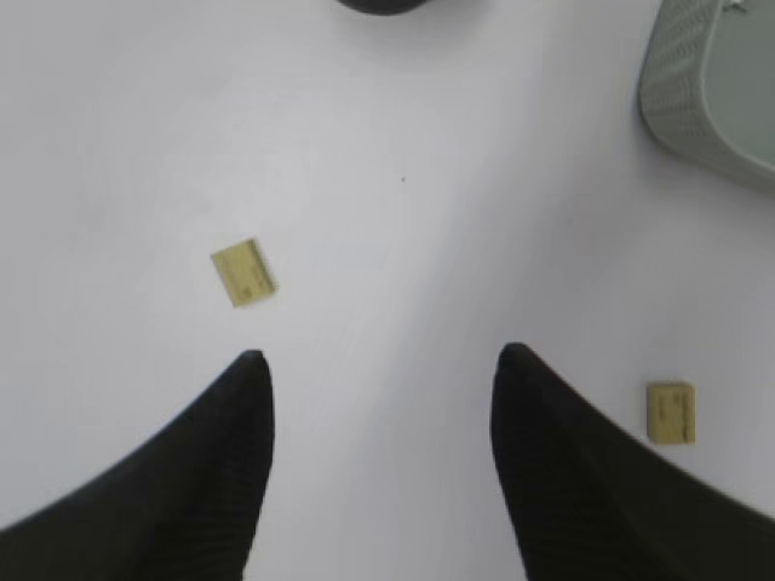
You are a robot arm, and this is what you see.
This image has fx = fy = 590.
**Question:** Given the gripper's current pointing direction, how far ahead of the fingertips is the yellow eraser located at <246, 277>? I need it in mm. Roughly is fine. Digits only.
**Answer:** 184

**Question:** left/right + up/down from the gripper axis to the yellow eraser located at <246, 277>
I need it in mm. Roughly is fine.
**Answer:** 69 left / 61 down

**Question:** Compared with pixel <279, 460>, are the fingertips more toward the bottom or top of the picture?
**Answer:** top

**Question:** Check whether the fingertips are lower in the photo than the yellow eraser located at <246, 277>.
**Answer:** yes

